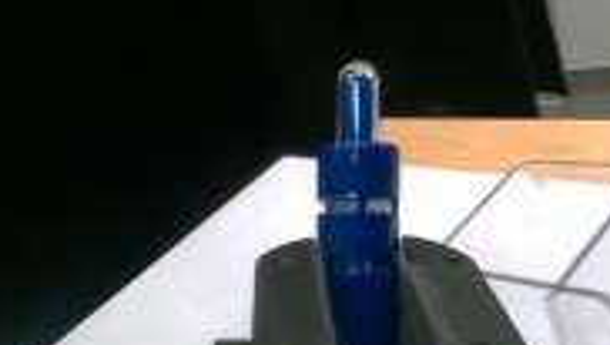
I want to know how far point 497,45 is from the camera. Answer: Around 54.0 inches
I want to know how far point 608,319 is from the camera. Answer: Around 7.5 inches
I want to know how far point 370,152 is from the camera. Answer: Around 4.1 inches
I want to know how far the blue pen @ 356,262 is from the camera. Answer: Around 3.8 inches
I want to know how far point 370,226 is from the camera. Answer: Around 3.9 inches
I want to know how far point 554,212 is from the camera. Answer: Around 10.3 inches
